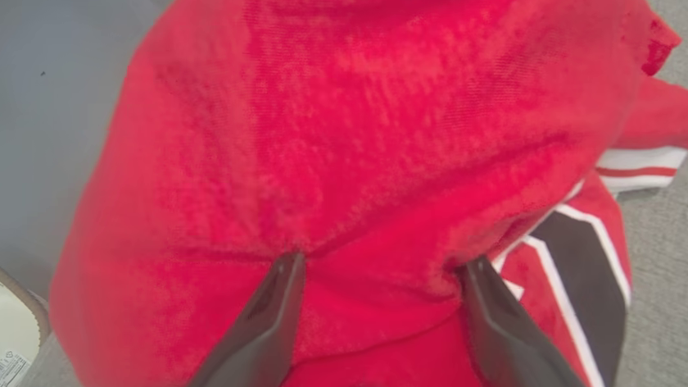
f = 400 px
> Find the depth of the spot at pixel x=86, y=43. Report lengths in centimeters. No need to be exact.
88 cm
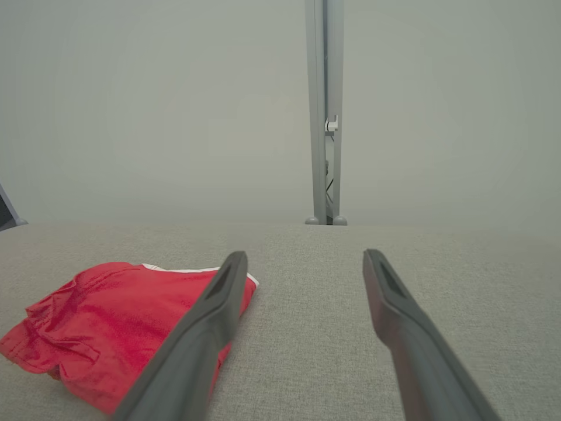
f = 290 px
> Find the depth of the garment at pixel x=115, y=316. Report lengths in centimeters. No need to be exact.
25 cm
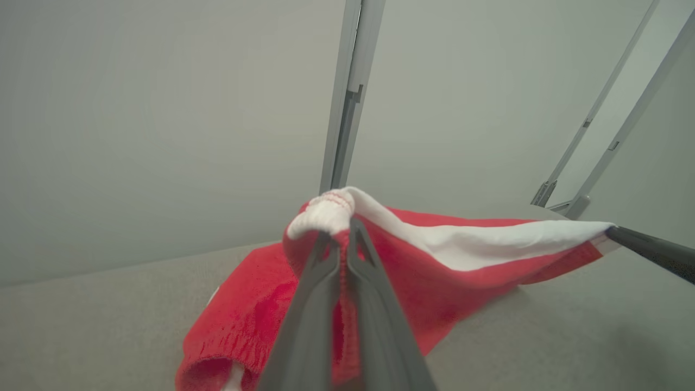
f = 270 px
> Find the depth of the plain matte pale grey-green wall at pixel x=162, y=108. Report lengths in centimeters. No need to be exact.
39 cm
